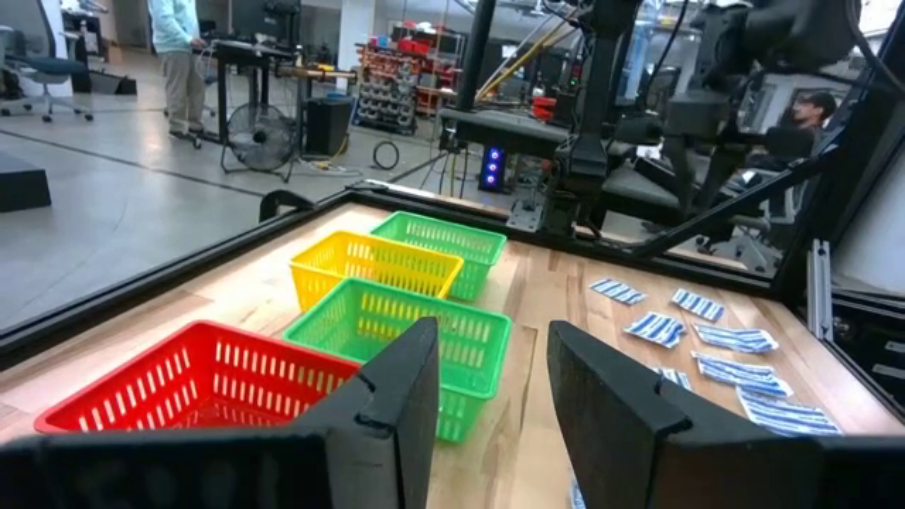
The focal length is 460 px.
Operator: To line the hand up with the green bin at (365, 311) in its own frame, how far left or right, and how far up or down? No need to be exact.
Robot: 10 cm to the left, then 14 cm down
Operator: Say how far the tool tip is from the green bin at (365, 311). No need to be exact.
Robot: 34 cm
